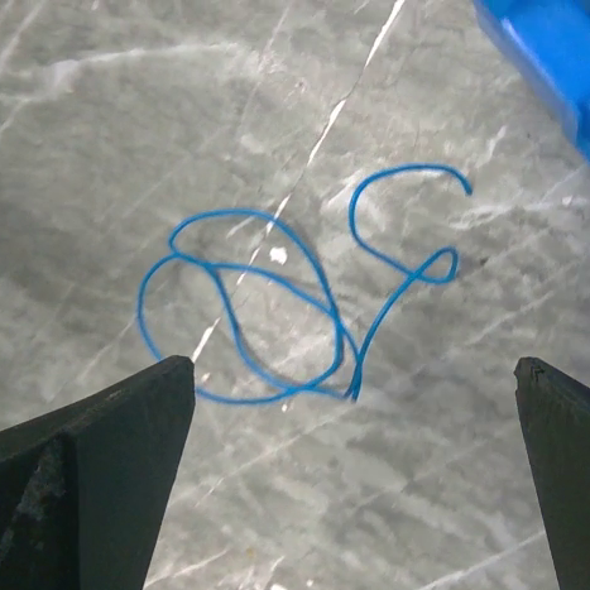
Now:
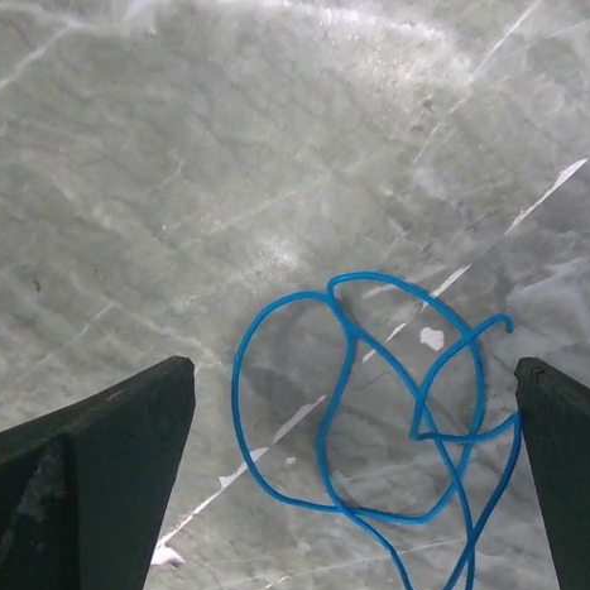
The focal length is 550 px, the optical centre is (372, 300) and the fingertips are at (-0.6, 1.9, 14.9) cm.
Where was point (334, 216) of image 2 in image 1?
[197, 183]
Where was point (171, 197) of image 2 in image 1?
[97, 198]
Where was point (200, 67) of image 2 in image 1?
[100, 106]
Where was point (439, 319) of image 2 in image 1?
[280, 238]
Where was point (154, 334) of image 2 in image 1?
[102, 299]
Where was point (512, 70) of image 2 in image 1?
[284, 55]
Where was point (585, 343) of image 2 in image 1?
[380, 231]
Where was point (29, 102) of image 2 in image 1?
[5, 157]
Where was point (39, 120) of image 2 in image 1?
[12, 167]
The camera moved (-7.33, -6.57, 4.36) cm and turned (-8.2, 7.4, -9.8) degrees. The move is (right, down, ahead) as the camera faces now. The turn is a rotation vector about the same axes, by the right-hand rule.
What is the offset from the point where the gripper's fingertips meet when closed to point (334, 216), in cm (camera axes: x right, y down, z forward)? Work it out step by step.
Same point in image 1: (197, 183)
Lens distortion: small
Corrected for the turn = (197, 183) rotated by (8.2, -7.4, 9.8) degrees = (137, 51)
Disparity in x = 137 - 334 = -197 px
Pixels from centre = 137 - 372 = -235 px
Depth = (focal length * move right - pixels from centre * move ahead) / disparity = (550 * (-7.33) - (-235) * 4.36) / (-197) = (-4031.5 - (-1024.6)) / (-197) = -3006.9 / (-197) = 15.3 cm
Right of the camera = (x - centre x) * depth / focal length = (334 - 372) * 15.3 / 550 = -1.1 cm
Down from the camera = (y - centre y) * depth / focal length = (216 - 300) * 15.3 / 550 = -2.3 cm
Offset = (right, down, depth) - fingertips = (-1.1, -2.3, 15.3) - (-0.6, 1.9, 14.9) = (-0.5, -4.2, 0.4) cm
Between the fingers? no
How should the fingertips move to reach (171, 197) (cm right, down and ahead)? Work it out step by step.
Same point in image 1: (97, 198)
Lens distortion: small
Corrected for the turn = (97, 198) rotated by (8.2, -7.4, 9.8) degrees = (18, 44)
Disparity in x = 18 - 171 = -153 px
Pixels from centre = 18 - 372 = -354 px
Depth = (focal length * move right - pixels from centre * move ahead) / disparity = (550 * (-7.33) - (-354) * 4.36) / (-153) = (-4031.5 - (-1543.44)) / (-153) = -2488.06 / (-153) = 16.3 cm
Right of the camera = (x - centre x) * depth / focal length = (171 - 372) * 16.3 / 550 = -6.0 cm
Down from the camera = (y - centre y) * depth / focal length = (197 - 300) * 16.3 / 550 = -3.1 cm
Offset = (right, down, depth) - fingertips = (-6.0, -3.1, 16.3) - (-0.6, 1.9, 14.9) = (-5.4, -5.0, 1.4) cm
Between the fingers? no
